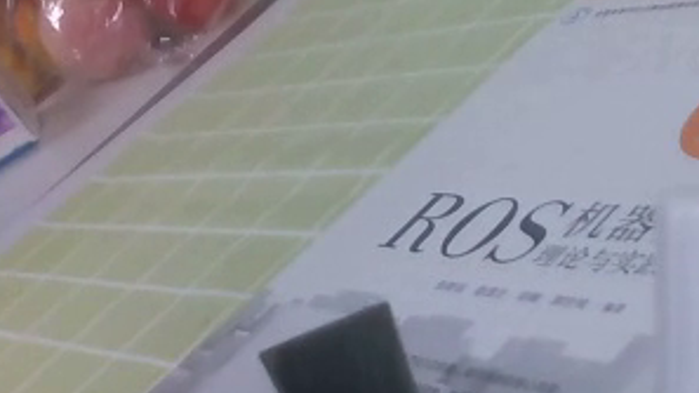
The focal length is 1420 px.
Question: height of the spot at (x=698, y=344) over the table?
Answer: roughly 12.6 cm

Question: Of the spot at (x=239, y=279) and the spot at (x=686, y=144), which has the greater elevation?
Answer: the spot at (x=686, y=144)

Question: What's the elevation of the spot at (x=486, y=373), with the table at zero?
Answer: roughly 3.6 cm

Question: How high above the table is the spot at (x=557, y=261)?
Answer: roughly 3.6 cm

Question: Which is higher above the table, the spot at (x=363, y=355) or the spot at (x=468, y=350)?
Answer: the spot at (x=363, y=355)

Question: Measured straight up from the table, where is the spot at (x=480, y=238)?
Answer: roughly 3.6 cm

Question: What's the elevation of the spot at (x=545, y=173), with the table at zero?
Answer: roughly 3.6 cm

